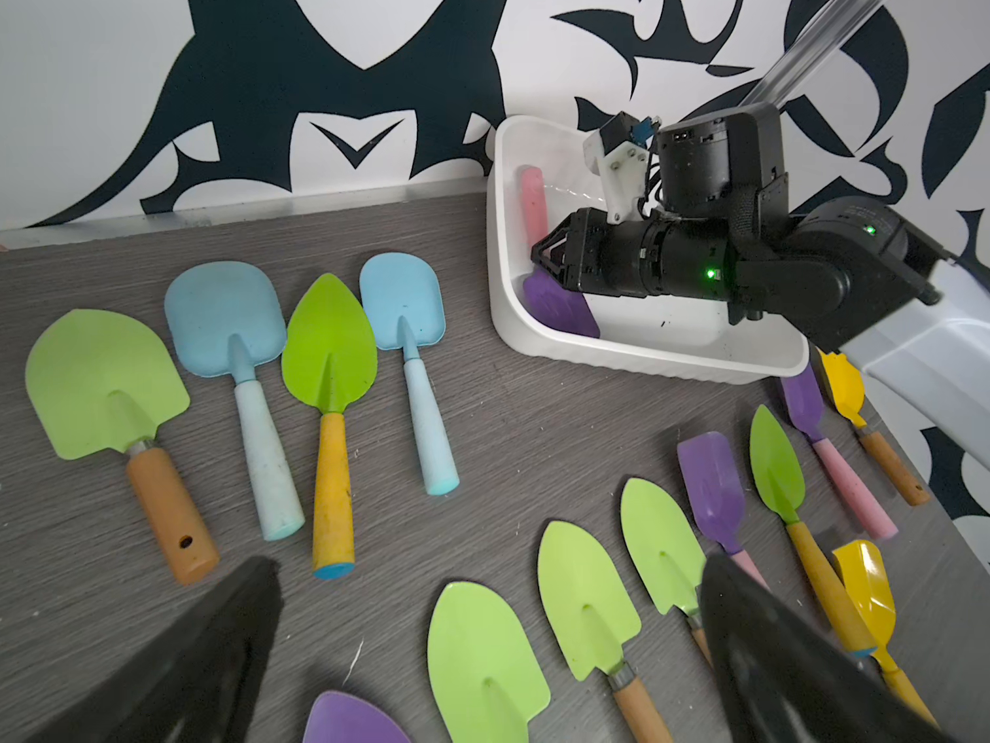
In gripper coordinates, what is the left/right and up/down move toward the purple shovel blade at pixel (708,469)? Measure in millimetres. right 219 mm; down 207 mm
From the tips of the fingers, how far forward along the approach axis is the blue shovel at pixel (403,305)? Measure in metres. 0.293 m
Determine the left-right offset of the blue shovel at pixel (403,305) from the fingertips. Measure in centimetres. left 6.6 cm
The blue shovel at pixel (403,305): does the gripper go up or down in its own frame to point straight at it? down
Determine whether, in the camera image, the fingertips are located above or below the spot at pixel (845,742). above
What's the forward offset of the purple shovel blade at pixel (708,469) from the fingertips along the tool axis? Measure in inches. 10.1 in
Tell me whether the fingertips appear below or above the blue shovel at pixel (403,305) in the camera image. below
